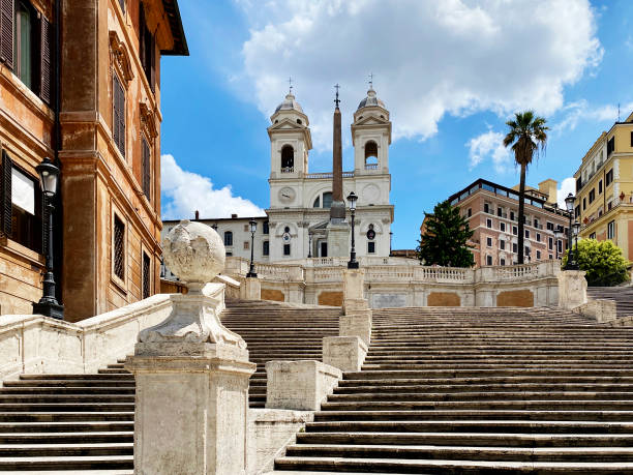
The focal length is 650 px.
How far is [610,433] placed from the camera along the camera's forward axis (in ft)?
30.3

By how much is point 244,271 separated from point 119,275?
49.1ft

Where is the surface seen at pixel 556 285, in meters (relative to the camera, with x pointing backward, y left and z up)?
(-33.91, -12.48, -2.47)

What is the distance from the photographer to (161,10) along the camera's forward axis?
90.9 ft

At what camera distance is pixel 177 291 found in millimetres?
28453

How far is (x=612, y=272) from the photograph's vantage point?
47.9 meters

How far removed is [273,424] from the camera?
28.3 feet

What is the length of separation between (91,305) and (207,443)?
468 inches

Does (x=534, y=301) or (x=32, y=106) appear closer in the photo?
(x=32, y=106)

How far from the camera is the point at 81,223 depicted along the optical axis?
16.8m

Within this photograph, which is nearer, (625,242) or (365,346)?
(365,346)

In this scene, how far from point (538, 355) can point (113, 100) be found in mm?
13643

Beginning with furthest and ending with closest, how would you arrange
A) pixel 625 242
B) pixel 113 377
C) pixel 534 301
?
pixel 625 242
pixel 534 301
pixel 113 377

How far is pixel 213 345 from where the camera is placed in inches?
224

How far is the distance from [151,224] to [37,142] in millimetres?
10679

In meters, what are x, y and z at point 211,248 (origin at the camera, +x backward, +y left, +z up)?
(-6.00, 0.96, -0.10)

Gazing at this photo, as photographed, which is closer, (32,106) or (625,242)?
(32,106)

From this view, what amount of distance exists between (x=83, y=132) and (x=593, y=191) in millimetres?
70162

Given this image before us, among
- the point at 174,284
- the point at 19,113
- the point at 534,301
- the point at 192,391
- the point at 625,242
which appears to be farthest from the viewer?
the point at 625,242

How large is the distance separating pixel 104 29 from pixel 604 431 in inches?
624

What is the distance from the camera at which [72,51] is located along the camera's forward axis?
1747 cm

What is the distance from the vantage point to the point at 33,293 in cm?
1559

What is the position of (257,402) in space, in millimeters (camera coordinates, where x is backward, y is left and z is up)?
(-11305, 1029, -2846)
